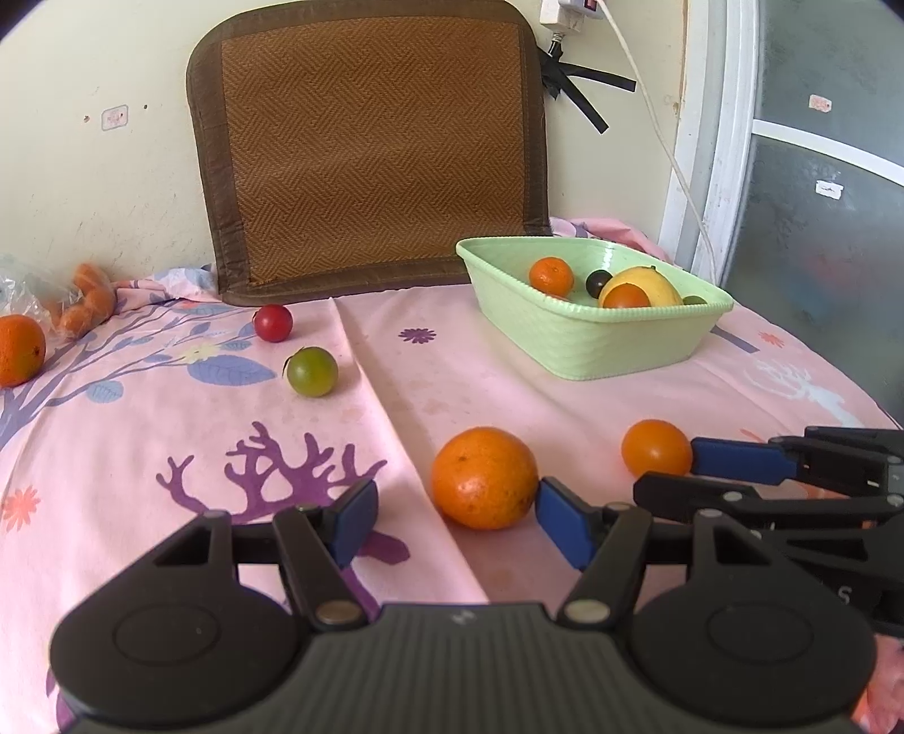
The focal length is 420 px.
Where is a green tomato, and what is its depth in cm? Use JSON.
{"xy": [312, 370], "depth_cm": 21.0}
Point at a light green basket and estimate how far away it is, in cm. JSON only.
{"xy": [598, 344], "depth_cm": 22.7}
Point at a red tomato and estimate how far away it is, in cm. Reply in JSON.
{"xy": [273, 323], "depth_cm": 26.5}
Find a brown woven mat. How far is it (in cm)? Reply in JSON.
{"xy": [368, 147], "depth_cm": 37.8}
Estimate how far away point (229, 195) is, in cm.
35.4
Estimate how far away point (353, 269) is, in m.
0.39
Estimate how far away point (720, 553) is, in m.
0.08
